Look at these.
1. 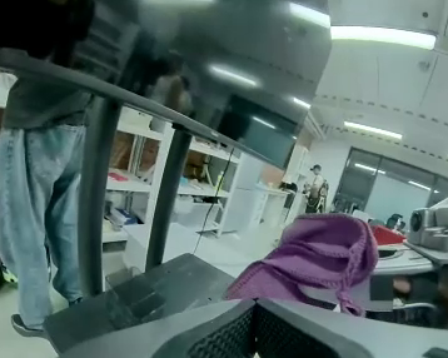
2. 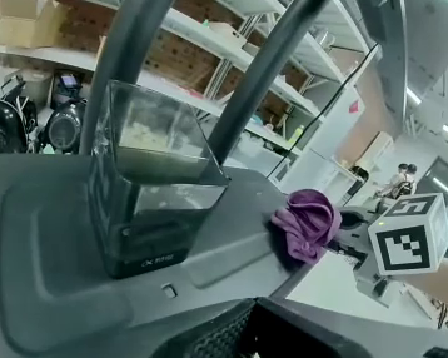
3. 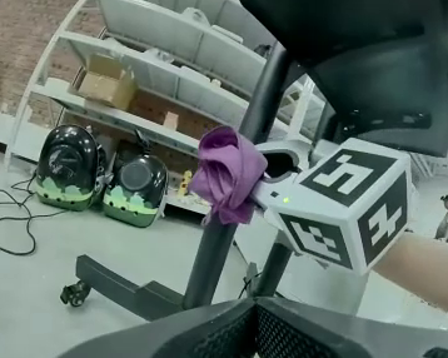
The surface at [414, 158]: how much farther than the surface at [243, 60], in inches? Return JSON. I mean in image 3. {"answer_in": 58.3}
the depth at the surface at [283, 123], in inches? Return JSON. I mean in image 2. {"answer_in": 87.3}
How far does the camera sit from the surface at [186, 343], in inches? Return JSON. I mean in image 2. {"answer_in": 2.2}
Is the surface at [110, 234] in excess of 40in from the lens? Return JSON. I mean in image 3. {"answer": false}
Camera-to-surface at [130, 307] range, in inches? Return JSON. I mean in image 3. {"answer_in": 11.8}
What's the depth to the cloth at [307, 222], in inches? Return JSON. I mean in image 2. {"answer_in": 9.5}
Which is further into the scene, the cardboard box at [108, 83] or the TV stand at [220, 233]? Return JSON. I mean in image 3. {"answer": "cardboard box"}
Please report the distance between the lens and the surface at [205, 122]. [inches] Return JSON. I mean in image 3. {"answer_in": 77.3}
